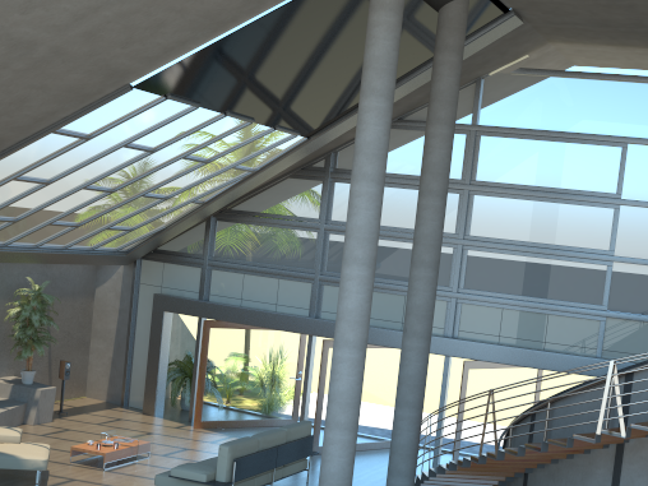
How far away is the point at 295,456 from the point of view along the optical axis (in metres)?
16.3

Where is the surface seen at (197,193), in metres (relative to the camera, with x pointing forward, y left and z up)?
(19.12, 2.10, 0.81)

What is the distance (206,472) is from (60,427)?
5.58 meters

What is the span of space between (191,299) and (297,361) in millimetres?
2387

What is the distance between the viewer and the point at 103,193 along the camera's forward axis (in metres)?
17.3

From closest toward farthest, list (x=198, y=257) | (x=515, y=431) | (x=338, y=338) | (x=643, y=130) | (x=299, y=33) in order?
(x=338, y=338) < (x=299, y=33) < (x=515, y=431) < (x=643, y=130) < (x=198, y=257)

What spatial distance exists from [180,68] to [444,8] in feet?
11.5

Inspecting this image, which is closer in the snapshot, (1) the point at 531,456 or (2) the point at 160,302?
(1) the point at 531,456

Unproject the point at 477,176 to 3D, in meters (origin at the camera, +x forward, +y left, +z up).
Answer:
(18.49, -2.51, 1.08)

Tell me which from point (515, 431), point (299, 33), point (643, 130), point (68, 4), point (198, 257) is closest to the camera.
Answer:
point (68, 4)

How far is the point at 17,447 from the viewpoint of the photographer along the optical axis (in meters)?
15.5

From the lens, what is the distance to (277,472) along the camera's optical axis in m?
16.0

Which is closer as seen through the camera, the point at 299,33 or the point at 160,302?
the point at 299,33

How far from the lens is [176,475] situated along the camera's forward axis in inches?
575

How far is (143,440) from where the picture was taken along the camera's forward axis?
56.8 feet

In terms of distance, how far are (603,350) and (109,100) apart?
869 cm

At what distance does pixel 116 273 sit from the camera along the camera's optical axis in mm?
22276

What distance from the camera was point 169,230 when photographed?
807 inches

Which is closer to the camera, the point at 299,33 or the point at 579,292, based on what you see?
the point at 299,33

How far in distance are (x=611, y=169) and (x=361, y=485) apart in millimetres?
6308

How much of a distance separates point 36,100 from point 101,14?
194 cm

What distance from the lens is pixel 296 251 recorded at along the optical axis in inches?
785

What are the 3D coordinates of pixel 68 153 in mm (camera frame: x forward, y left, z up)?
(15099, 3310, 1144)
